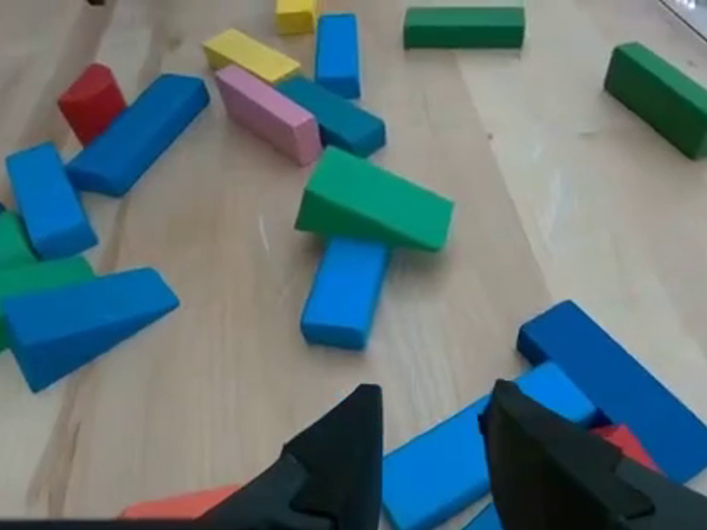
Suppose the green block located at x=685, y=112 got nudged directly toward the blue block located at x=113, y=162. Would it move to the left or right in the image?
left

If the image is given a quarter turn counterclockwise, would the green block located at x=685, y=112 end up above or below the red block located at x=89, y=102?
above

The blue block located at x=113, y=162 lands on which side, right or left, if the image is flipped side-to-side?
right

